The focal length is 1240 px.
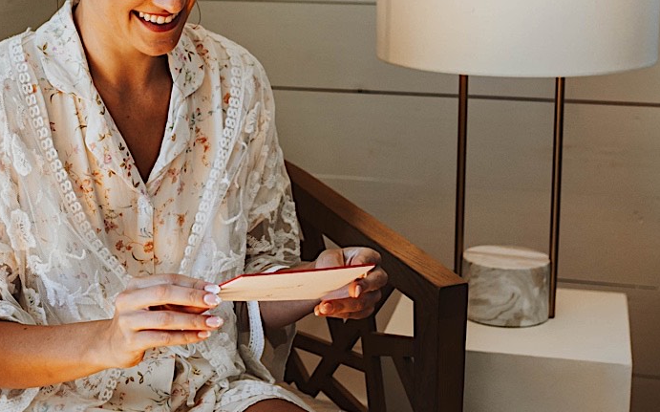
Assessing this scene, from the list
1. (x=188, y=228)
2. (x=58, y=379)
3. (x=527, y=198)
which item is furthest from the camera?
(x=527, y=198)

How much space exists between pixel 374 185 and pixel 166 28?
107cm

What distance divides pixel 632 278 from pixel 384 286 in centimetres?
92

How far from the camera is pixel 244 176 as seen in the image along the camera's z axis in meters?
1.63

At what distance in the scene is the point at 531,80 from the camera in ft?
7.55

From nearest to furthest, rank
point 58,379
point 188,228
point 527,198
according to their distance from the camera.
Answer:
point 58,379
point 188,228
point 527,198

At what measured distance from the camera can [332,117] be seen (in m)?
2.42

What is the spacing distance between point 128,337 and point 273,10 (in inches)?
49.7

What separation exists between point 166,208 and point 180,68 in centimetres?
19

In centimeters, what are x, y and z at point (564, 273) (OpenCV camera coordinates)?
(44, 13, 242)

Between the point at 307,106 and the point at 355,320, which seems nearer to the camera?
the point at 355,320

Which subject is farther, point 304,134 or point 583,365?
point 304,134

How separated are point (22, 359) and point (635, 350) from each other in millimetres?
1463

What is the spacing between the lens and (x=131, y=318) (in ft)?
4.03

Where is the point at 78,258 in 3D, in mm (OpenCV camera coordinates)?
(-296, 62, 1442)

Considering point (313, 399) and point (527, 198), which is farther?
point (527, 198)

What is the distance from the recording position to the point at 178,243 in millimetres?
1541

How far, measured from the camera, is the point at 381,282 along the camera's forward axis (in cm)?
155

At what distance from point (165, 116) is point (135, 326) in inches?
16.3

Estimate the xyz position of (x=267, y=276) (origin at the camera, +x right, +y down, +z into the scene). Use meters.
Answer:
(-0.06, 0.07, 1.17)

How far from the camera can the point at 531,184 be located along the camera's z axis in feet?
7.79

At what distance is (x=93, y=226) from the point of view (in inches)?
57.7

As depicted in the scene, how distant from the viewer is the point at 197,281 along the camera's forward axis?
1.25m
